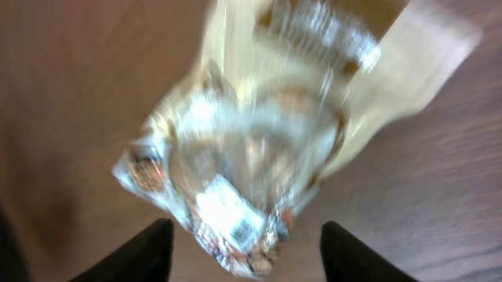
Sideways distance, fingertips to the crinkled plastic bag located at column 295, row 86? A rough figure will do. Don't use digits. thirty millimetres to the right
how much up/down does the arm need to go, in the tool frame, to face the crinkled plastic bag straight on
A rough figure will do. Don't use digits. thirty-three millimetres up
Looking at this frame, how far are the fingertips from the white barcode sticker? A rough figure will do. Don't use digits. ninety-nine millimetres
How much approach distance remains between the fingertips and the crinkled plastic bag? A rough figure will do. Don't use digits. ninety-six millimetres
